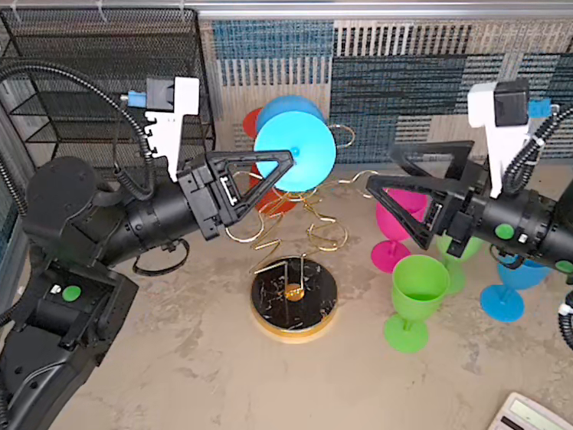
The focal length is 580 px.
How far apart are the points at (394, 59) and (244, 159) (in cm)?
63.3
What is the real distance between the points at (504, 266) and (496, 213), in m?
0.069
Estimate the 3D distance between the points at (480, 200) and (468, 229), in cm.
2.9
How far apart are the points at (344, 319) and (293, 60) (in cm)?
48.1
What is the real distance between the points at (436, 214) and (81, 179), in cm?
29.3
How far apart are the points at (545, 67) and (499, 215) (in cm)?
72.2
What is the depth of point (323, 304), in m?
0.995
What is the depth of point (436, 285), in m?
0.883
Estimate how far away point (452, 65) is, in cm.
109.3
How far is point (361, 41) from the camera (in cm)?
104.6
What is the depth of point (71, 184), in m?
0.448
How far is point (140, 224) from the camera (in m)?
0.513
